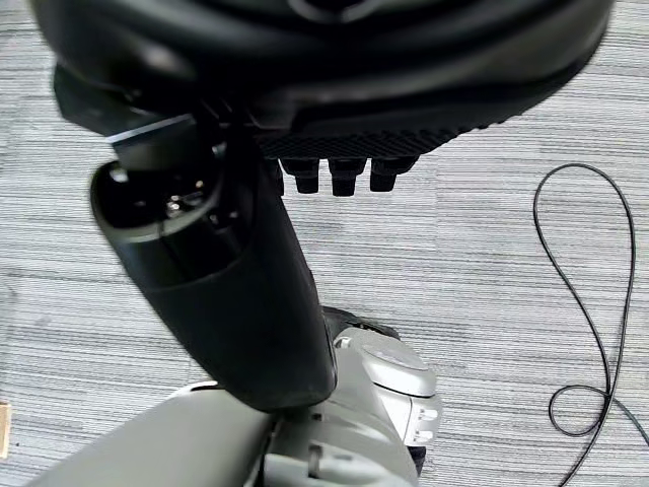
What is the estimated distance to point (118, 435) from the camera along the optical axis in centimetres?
6.9

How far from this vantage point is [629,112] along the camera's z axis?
0.610 metres

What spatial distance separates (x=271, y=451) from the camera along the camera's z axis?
0.098 meters

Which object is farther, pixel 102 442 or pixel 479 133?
pixel 479 133

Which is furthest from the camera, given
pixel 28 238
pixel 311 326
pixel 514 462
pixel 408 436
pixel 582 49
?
pixel 28 238

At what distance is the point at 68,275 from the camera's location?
0.646 m

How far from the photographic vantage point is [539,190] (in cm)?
60.4

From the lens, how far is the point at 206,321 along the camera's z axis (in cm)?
6.0

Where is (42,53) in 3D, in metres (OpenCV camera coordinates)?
(-0.669, -0.474, 0.720)

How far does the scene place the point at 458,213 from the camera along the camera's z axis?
1.998 feet

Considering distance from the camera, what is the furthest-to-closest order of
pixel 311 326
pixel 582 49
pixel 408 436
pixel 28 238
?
pixel 28 238 → pixel 408 436 → pixel 311 326 → pixel 582 49

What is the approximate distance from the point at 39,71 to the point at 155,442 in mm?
1014

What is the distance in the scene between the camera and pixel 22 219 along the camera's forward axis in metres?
0.666

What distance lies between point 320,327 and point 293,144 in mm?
51

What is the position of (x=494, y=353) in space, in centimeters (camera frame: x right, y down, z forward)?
(32.4, 19.1, 57.8)

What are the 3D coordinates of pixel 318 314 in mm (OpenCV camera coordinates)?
(-1, 18, 87)

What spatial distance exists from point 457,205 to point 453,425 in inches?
16.47

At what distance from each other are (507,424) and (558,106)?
24.90 inches

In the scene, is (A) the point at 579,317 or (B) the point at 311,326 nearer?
(B) the point at 311,326

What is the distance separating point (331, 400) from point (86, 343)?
70.4cm

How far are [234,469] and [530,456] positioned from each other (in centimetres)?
69.3

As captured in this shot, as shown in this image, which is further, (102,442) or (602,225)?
(602,225)

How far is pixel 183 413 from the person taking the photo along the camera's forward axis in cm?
10.7
